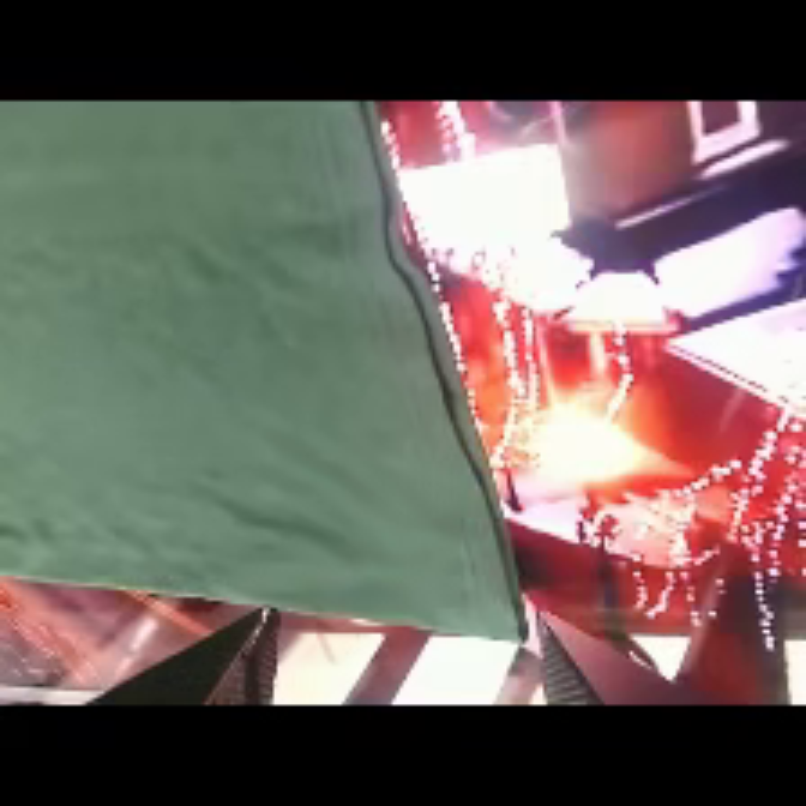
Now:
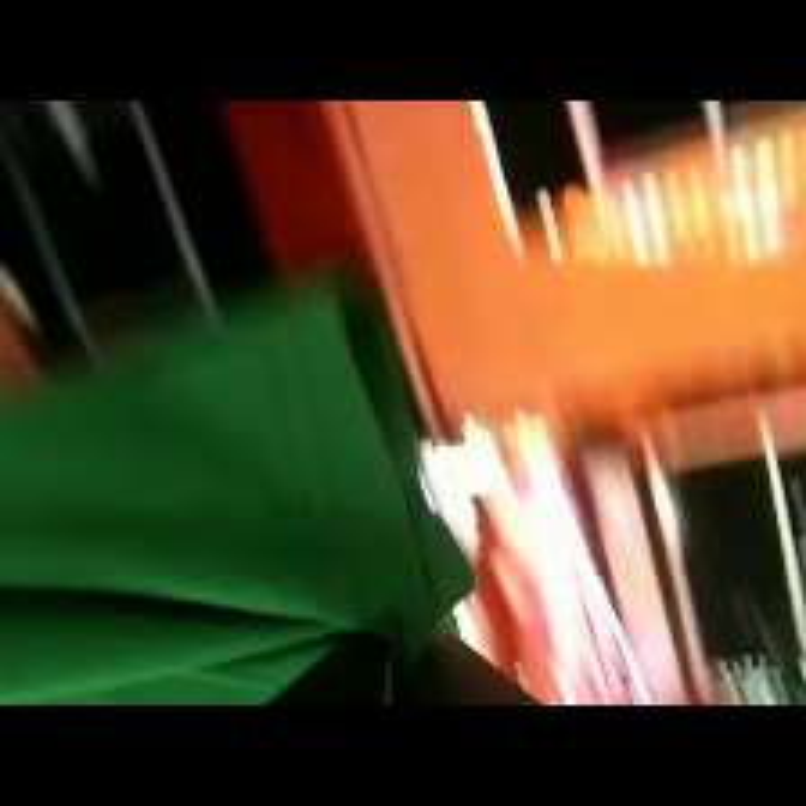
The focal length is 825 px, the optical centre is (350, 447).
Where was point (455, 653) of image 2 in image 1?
on the gripper
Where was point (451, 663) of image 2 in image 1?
on the gripper
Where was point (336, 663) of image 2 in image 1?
on the gripper
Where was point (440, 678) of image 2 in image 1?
on the gripper
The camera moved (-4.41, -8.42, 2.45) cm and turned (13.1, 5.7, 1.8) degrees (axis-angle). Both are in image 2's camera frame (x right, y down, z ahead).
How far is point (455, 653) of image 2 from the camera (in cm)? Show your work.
Match in image 1: it moves with the camera, so can't triangulate
Estimated depth ≈ 16.1 cm
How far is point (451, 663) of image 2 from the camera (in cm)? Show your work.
Match in image 1: it moves with the camera, so can't triangulate
Estimated depth ≈ 15.5 cm
